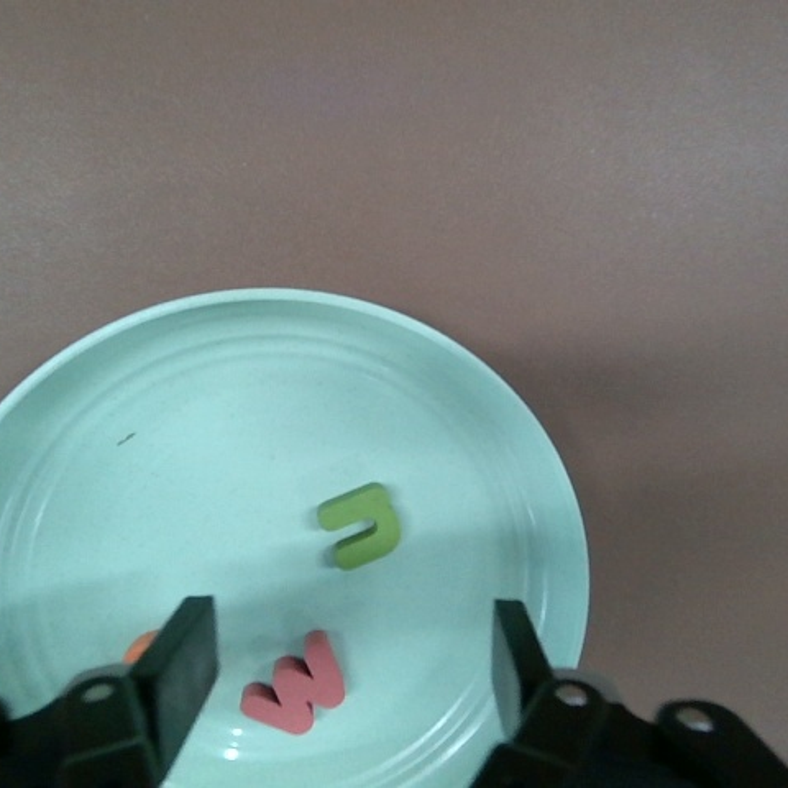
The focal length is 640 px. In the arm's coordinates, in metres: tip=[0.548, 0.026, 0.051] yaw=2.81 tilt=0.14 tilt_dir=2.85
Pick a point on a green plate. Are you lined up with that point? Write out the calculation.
Green plate: pixel (84, 478)
Where the gripper would land: (345, 562)
Error right in the picture ≈ -0.080 m
Error up in the picture ≈ 0.032 m
Picture right, in the arm's axes = (cos(yaw), sin(yaw)) = (cos(2.81), sin(2.81)) = (-0.946, 0.326)
Picture up, in the arm's axes = (-sin(yaw), cos(yaw)) = (-0.326, -0.946)
Move = error right × picture right + error up × picture up = -0.080 × (-0.946, 0.326) + 0.032 × (-0.326, -0.946) = (0.065, -0.056) m
Goal = tip + move = (0.548, 0.026) + (0.065, -0.056) = (0.613, -0.030) m
Length of the move = √(0.065² + (-0.056)²) = 0.086 m
Lined up (within 0.02 m)? 0.086 ≥ 0.02, so no
